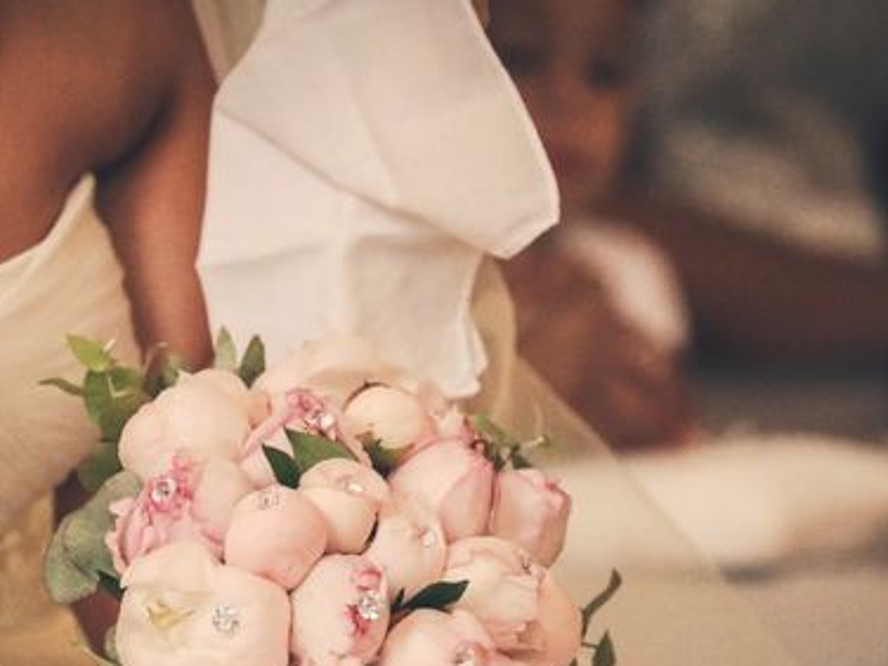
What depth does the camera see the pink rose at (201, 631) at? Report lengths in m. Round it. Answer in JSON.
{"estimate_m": 1.04}
